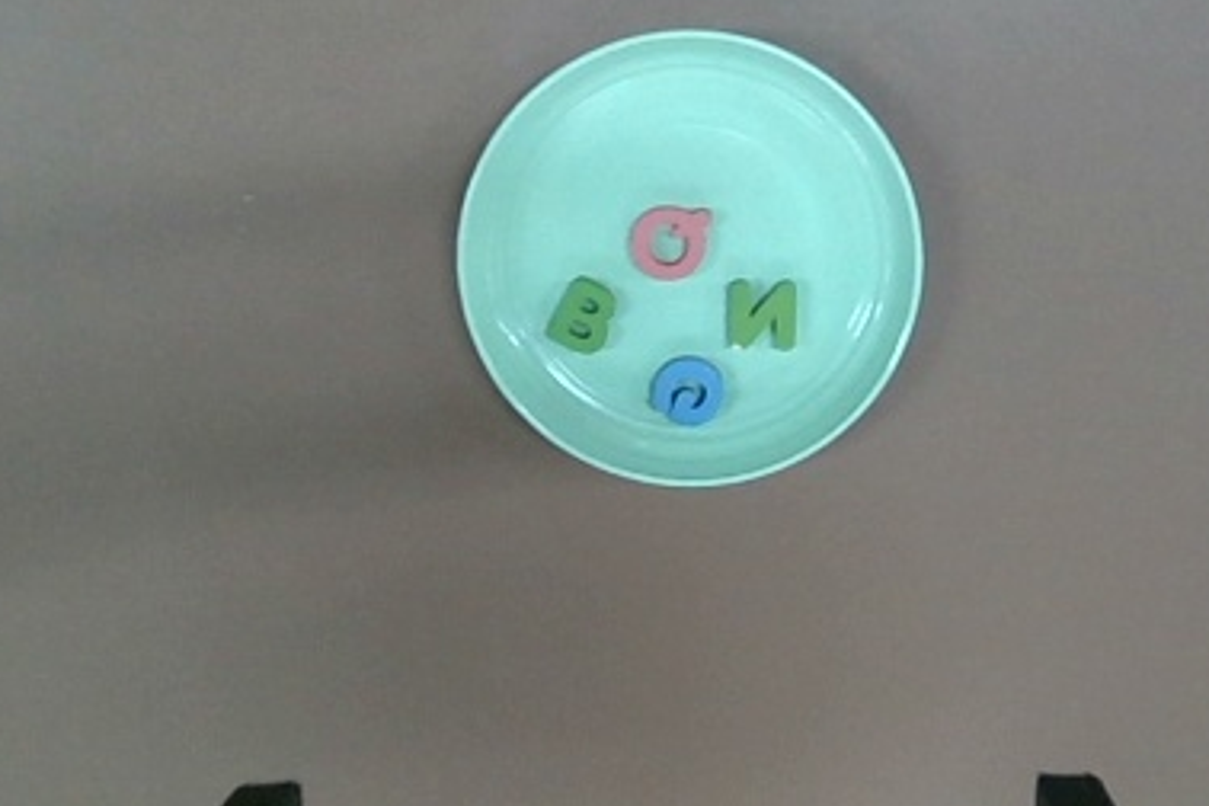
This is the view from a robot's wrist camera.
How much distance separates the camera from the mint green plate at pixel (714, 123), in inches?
about 20.9in
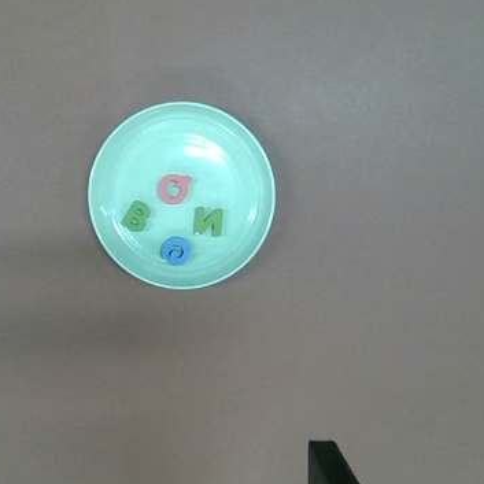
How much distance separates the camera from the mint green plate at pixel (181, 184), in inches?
about 22.8in
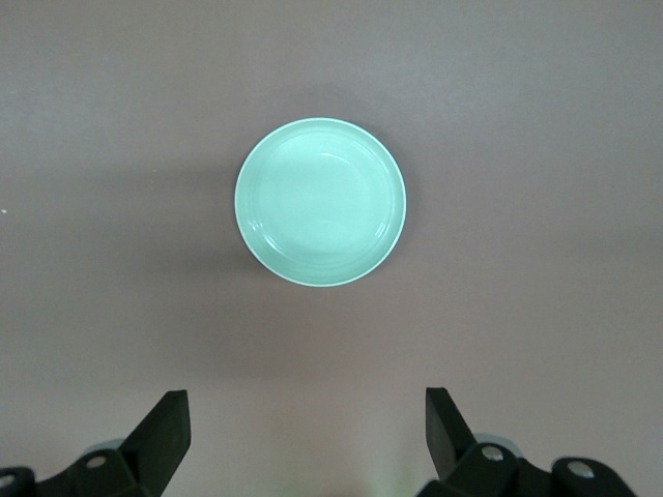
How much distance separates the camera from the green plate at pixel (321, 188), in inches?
about 18.9in
